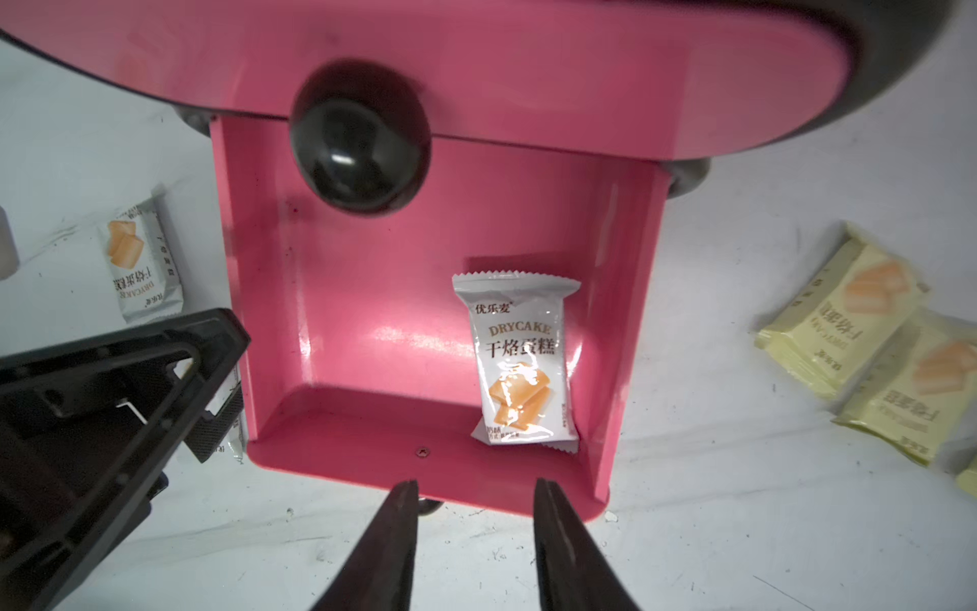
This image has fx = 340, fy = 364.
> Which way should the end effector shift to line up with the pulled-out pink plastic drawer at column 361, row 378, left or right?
left
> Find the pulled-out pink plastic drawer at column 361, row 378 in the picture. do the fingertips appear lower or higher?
lower
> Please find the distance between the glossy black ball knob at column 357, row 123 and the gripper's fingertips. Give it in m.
0.093 m
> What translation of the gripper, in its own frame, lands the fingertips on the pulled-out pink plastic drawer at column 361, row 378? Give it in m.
0.068 m to the left; 0.032 m down; 0.093 m forward
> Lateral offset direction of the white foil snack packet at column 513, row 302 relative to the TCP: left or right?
right
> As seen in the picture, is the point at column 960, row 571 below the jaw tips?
yes
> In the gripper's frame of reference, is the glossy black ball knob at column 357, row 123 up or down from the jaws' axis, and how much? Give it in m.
0.088 m up
